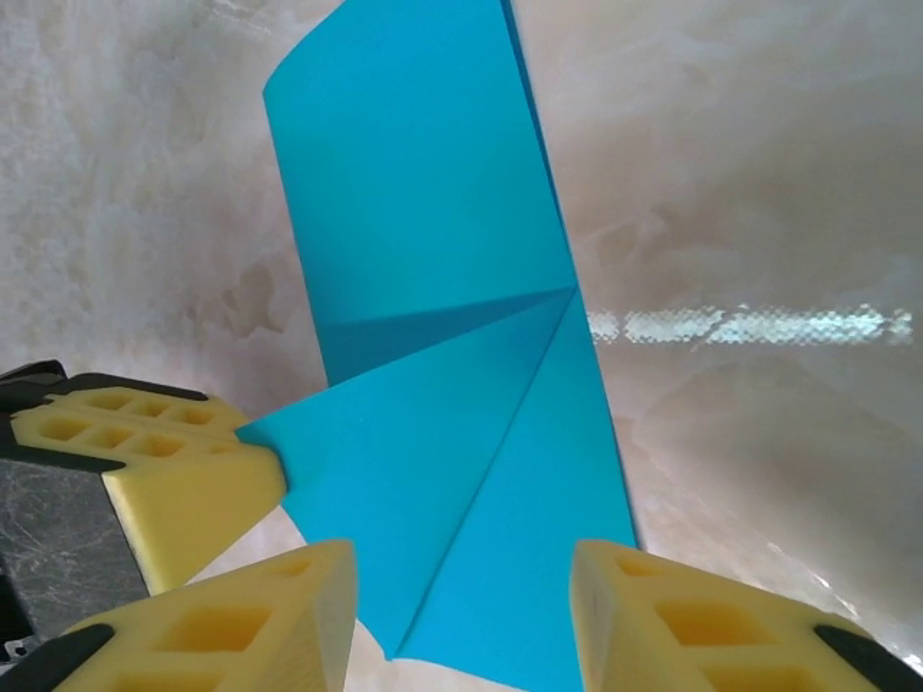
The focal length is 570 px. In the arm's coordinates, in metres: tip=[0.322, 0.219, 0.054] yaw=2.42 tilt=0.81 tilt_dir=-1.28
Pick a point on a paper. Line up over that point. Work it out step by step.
Paper: at (456, 450)
Where the gripper would land: (598, 500)
Offset right in the picture ≈ -0.039 m
Offset up in the picture ≈ 0.006 m
Picture right, in the arm's axes = (cos(yaw), sin(yaw)) = (cos(2.42), sin(2.42)) = (-0.751, 0.661)
Picture up, in the arm's axes = (-sin(yaw), cos(yaw)) = (-0.661, -0.751)
Move = offset right · picture right + offset up · picture up = -0.039 · (-0.751, 0.661) + 0.006 · (-0.661, -0.751) = (0.025, -0.030) m
New position = tip + move = (0.322, 0.219) + (0.025, -0.030) = (0.347, 0.189) m
Length of the move = √(0.025² + (-0.030)²) = 0.039 m
Lined up before moving (within 0.02 m)? 0.039 ≥ 0.02, so no
